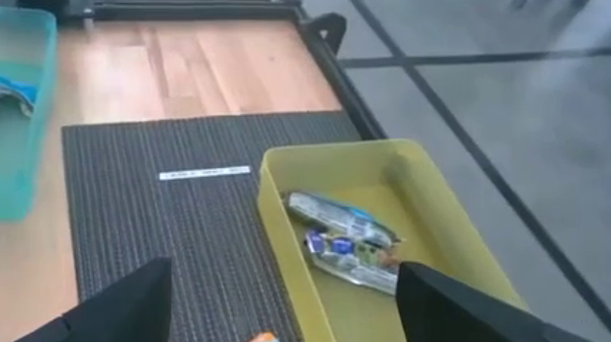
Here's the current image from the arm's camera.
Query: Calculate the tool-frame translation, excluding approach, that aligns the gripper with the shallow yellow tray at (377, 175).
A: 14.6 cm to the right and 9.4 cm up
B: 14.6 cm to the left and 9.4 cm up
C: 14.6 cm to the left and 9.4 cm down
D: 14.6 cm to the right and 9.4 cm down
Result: D
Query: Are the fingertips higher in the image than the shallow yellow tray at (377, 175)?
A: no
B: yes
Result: A
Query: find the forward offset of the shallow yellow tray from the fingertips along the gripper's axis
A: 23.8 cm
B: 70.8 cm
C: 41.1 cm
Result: C
